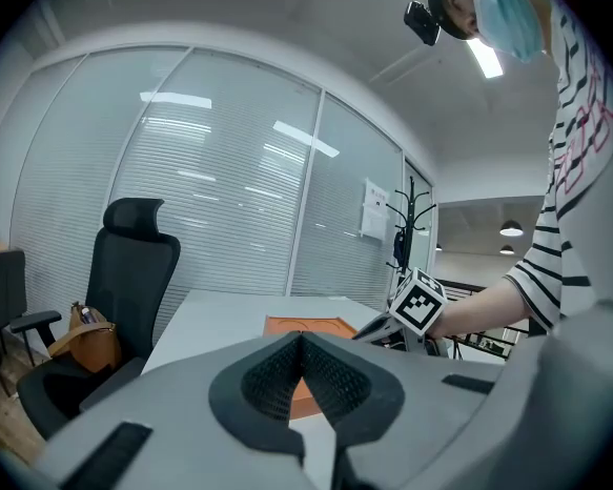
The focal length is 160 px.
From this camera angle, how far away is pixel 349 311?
2.687 ft

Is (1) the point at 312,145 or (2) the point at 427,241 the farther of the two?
(2) the point at 427,241

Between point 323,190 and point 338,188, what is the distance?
0.136 meters

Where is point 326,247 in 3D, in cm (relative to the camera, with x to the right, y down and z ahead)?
(13.8, 1.8, 109.3)

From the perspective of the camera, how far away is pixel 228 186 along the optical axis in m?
0.783

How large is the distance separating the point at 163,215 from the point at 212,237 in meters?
0.284

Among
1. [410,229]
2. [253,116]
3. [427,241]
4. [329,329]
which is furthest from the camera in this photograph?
[427,241]

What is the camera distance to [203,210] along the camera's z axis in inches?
28.56

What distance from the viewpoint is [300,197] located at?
0.985 meters

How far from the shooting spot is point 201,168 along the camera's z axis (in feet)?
2.322

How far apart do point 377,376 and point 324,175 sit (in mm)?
1164

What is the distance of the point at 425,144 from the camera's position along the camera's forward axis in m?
1.959

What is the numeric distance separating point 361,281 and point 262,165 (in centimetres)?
112.3

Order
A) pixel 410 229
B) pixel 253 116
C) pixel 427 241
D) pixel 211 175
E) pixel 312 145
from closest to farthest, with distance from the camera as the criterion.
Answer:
pixel 211 175, pixel 253 116, pixel 312 145, pixel 410 229, pixel 427 241

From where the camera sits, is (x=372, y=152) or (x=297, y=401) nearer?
(x=297, y=401)

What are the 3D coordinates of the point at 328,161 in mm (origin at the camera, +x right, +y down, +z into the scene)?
(162, -611, 1091)

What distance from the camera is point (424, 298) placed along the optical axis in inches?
7.78

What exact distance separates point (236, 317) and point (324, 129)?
133.2 cm

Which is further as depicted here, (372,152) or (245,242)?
(372,152)

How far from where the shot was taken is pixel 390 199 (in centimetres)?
144.5

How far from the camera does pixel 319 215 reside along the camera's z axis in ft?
3.475

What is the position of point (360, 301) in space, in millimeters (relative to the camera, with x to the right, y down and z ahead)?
(460, 477, 1273)

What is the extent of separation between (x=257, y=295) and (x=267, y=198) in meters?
0.562
